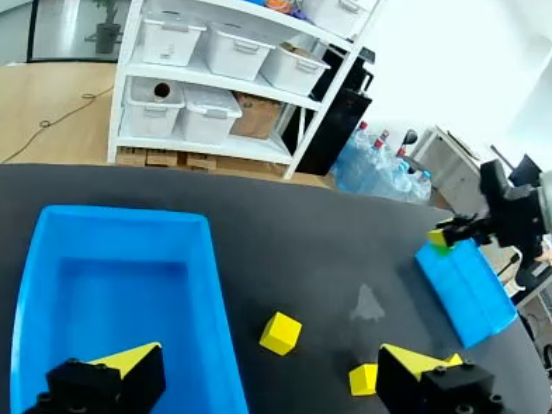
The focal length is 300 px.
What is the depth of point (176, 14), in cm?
118.5
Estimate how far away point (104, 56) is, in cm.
206.6
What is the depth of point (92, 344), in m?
0.226
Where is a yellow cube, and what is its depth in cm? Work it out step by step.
Pixel: (281, 331)
Opposite edges: (272, 351), (289, 317)
Size in pixels = √((289 − 272)² + (351 − 317)²) = 38 px
True size ≈ 4.0 cm
Distance = focal length × true size ÷ size in pixels = 300 × 4.0 ÷ 38 = 31.6 cm
